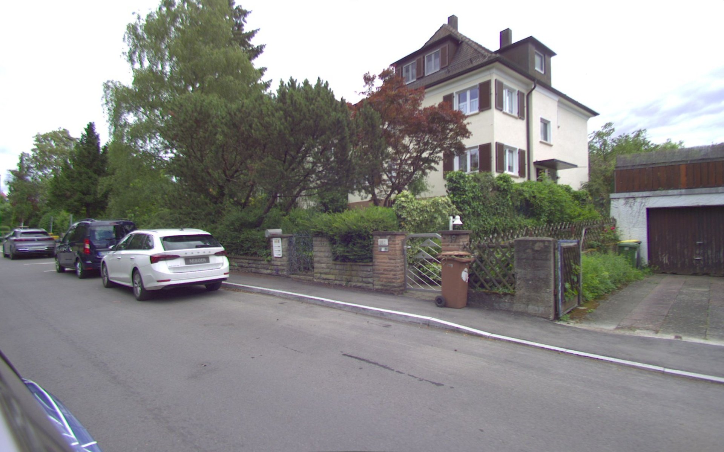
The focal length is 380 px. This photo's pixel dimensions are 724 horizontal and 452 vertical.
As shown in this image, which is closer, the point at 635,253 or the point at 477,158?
the point at 635,253

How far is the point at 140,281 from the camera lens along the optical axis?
7.55m

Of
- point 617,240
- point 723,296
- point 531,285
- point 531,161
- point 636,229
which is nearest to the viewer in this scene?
point 531,285

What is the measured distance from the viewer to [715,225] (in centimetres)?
1074

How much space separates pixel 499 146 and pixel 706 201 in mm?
7592

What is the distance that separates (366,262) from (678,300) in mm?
6155

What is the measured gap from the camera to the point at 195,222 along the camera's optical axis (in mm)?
14683

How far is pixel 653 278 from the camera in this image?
10524 mm

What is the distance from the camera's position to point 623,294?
26.9 ft

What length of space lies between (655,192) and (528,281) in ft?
27.8

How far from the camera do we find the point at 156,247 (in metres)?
7.56

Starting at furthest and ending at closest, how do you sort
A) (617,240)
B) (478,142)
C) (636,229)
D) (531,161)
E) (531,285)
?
(531,161) → (478,142) → (636,229) → (617,240) → (531,285)

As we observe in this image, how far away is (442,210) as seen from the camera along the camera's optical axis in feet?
31.7

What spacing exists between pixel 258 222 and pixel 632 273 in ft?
34.7

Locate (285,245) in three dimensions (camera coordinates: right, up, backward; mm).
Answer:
(-1900, -546, -10091)

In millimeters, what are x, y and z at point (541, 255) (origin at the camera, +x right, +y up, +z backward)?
(2894, -476, -5879)

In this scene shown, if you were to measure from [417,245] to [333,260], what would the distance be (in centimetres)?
203

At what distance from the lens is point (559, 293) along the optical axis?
5841mm

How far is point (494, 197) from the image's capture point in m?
11.3

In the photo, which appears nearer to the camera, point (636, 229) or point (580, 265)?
point (580, 265)

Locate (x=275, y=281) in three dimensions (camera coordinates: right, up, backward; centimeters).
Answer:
(-208, -143, -963)

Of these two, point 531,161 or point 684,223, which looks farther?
point 531,161

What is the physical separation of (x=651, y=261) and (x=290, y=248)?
1093 centimetres
